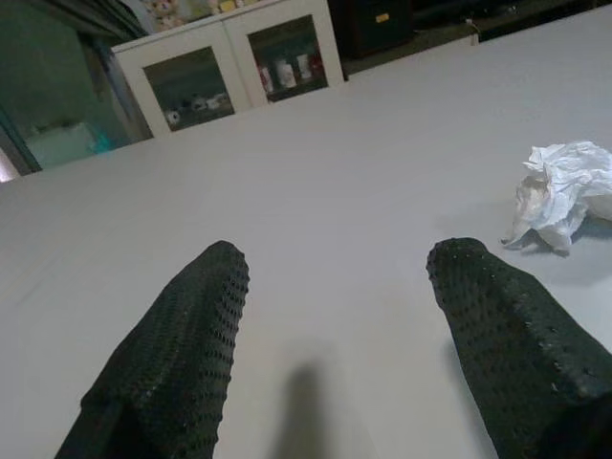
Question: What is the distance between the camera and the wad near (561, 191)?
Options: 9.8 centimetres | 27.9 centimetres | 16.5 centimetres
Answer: 16.5 centimetres

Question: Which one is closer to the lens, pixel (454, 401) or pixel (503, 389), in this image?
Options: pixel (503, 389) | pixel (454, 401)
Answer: pixel (503, 389)

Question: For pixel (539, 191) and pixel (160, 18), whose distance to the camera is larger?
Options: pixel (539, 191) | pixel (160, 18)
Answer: pixel (160, 18)

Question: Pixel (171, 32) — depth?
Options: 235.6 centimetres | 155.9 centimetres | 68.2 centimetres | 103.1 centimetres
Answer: 103.1 centimetres

